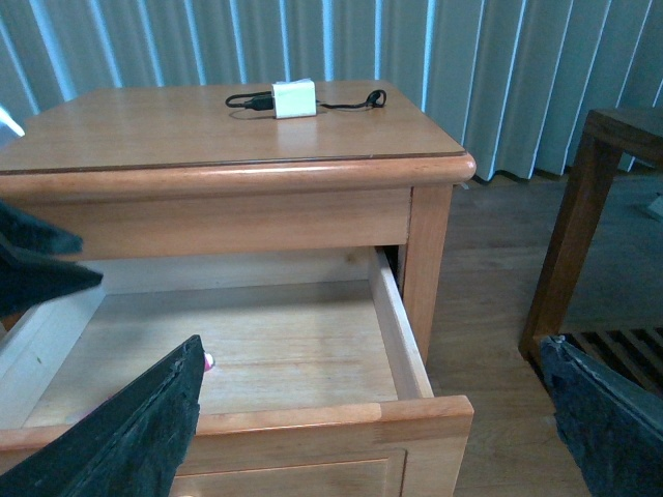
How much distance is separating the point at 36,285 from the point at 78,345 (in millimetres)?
274

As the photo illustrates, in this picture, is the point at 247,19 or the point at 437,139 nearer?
the point at 437,139

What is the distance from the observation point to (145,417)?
7.5 cm

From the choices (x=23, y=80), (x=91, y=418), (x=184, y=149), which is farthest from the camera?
(x=23, y=80)

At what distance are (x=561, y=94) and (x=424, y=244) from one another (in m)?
1.436

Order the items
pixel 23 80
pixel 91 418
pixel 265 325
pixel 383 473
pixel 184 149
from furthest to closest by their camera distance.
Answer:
pixel 23 80
pixel 265 325
pixel 184 149
pixel 383 473
pixel 91 418

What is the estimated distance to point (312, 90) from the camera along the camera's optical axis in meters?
0.477

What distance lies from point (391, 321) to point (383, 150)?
0.161 m

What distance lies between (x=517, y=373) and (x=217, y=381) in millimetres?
607

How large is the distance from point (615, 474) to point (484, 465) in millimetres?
643

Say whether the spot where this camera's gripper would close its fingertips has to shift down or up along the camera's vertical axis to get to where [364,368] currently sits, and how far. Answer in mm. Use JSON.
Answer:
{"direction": "down", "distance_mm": 92}

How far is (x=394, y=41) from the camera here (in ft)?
4.378

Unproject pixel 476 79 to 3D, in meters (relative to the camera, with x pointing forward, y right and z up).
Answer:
(1.467, 0.514, 0.626)

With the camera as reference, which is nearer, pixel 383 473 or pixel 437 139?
pixel 383 473

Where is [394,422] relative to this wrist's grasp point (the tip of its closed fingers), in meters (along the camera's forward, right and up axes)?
(0.142, 0.028, -0.077)

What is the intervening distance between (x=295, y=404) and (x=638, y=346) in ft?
2.452

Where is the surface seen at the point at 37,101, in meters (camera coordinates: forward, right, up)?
(1.294, -0.934, 0.482)

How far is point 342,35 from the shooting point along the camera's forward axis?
1.310 m

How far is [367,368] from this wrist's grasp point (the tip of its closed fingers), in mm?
325

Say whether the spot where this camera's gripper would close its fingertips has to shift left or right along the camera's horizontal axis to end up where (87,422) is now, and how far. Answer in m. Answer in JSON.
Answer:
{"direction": "left", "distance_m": 0.050}

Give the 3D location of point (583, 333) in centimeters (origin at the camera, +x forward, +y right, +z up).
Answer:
(83.7, 51.4, -16.5)

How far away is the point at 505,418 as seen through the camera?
0.694 metres

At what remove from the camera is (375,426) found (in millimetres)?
242

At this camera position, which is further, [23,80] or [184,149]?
[23,80]

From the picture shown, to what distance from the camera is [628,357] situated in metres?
0.764

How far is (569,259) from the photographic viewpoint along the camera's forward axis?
2.337ft

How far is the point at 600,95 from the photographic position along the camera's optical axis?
1.480 m
